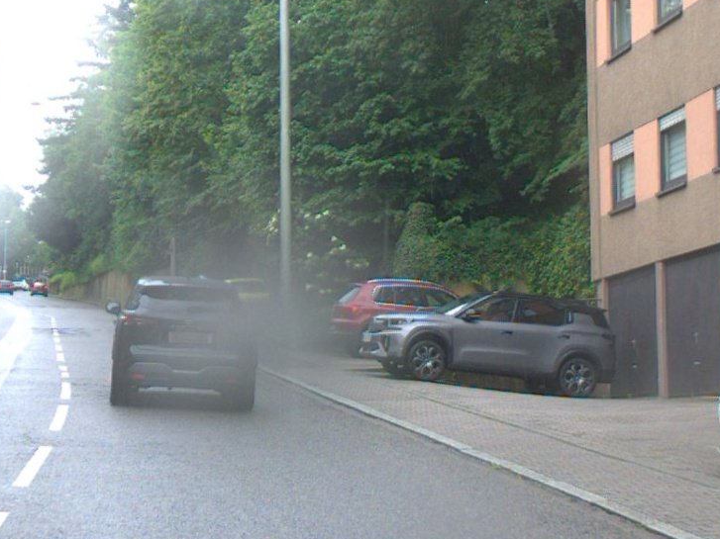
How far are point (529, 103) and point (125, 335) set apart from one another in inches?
802

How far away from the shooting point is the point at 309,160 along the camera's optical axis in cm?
3956

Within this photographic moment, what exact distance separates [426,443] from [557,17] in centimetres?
2584

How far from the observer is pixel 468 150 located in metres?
46.6

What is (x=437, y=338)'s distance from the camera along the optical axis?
89.5 ft

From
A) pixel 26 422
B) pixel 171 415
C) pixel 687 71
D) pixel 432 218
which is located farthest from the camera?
pixel 432 218

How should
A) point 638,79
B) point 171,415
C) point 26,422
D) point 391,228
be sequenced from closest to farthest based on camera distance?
point 26,422 < point 171,415 < point 638,79 < point 391,228

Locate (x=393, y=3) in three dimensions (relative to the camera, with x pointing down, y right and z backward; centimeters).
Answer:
(-581, 75, -3691)

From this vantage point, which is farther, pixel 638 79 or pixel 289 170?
pixel 289 170

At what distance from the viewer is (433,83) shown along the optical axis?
3874 cm

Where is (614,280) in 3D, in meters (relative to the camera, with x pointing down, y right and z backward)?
(0.19, 4.64, -30.02)

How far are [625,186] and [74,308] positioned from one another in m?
13.8

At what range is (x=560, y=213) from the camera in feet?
136

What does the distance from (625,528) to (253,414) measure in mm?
8822

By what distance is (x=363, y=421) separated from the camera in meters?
18.8

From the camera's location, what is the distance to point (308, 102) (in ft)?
131

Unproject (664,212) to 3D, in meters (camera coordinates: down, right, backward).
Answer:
(-0.92, 5.05, -27.50)

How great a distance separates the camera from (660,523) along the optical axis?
11.0 metres

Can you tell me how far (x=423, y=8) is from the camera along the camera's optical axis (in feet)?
122

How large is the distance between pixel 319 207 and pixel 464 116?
407cm

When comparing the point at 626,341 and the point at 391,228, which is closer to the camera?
the point at 626,341

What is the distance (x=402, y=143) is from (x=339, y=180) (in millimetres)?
2888
